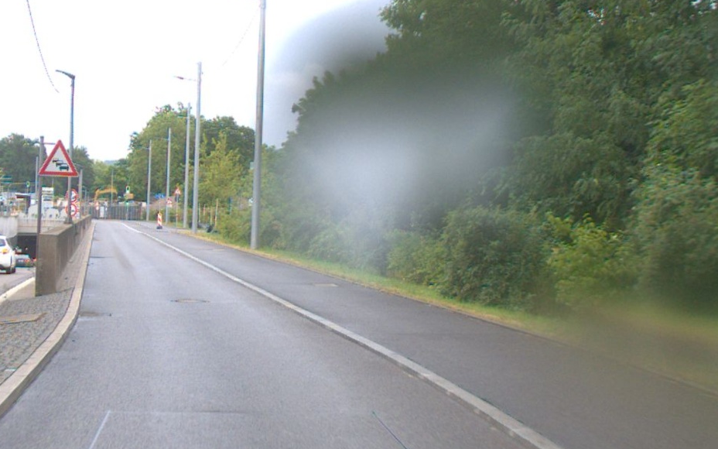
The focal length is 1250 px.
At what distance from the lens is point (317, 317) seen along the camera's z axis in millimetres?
19215

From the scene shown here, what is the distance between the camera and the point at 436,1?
34.2 meters

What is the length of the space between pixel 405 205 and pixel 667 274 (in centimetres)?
2899

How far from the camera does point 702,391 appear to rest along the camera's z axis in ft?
37.0

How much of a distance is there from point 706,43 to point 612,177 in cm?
305

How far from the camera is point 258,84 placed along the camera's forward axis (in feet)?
168

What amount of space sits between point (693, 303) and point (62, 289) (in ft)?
45.7

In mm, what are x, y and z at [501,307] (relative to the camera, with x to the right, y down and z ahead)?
(2557, 1415, 22642)

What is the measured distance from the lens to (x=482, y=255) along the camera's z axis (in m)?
23.1

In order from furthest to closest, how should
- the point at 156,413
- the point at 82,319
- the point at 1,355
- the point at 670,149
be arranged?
the point at 670,149 → the point at 82,319 → the point at 1,355 → the point at 156,413

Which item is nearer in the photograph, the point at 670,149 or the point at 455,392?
the point at 455,392

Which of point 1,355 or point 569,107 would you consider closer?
point 1,355

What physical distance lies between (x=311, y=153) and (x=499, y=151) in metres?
34.1

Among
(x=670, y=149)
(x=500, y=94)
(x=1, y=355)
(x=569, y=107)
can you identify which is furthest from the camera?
(x=500, y=94)

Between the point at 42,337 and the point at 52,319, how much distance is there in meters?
2.93

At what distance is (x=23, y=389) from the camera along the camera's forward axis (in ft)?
35.0

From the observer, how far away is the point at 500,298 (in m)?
22.7

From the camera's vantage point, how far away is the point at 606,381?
12.2 meters

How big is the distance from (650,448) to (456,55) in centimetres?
2658

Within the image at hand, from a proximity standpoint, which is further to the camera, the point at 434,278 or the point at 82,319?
the point at 434,278

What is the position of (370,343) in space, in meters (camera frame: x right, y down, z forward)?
(0.14, 1.39, 15.43)

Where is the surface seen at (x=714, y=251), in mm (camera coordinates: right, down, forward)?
(4122, 302, 14820)

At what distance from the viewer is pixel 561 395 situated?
1112 cm
